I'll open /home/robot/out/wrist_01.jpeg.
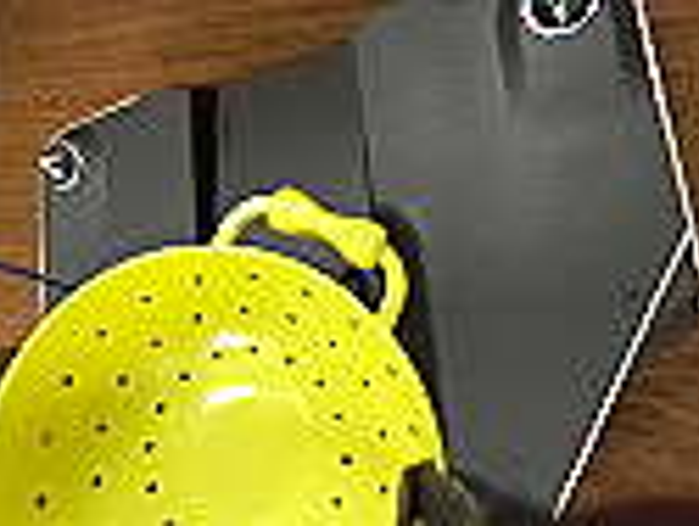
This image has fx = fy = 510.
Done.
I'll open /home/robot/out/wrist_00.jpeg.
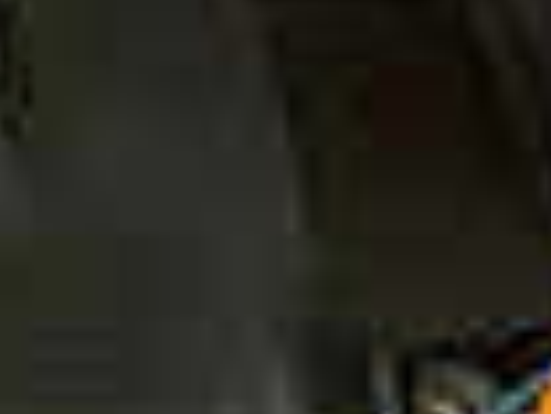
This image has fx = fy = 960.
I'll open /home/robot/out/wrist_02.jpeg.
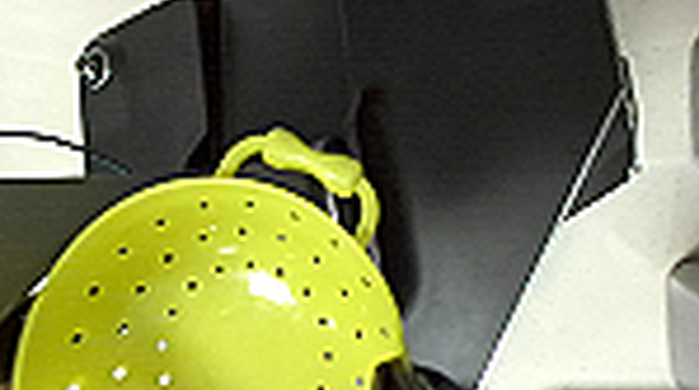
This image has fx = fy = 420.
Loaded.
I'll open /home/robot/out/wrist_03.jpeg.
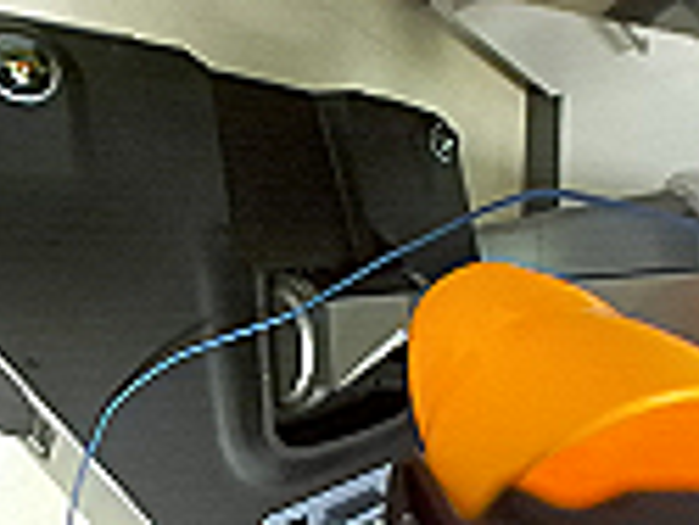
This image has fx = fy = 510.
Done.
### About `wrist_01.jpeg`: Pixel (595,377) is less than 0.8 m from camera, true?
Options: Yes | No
Yes

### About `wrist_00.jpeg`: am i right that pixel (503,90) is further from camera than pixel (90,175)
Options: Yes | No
Yes

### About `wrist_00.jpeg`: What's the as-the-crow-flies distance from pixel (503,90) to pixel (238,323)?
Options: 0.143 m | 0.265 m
0.265 m

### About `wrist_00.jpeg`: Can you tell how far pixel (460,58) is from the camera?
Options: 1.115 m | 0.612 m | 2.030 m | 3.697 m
0.612 m

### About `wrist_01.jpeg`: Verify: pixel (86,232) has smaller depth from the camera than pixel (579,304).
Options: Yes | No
No

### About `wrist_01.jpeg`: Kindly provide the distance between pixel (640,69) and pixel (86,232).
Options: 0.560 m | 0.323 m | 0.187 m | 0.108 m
0.560 m

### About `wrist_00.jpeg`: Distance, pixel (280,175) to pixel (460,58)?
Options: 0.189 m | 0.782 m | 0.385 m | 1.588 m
0.189 m

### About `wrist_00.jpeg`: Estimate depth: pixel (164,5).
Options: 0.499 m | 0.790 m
0.499 m

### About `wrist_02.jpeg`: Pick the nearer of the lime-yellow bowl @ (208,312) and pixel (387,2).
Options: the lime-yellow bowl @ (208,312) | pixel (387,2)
the lime-yellow bowl @ (208,312)

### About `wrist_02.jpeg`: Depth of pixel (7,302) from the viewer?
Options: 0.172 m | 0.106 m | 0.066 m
0.172 m

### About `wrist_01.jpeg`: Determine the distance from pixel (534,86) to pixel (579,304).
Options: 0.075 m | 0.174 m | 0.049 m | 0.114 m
0.174 m

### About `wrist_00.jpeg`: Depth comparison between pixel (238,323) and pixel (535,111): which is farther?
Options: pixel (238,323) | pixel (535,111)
pixel (535,111)

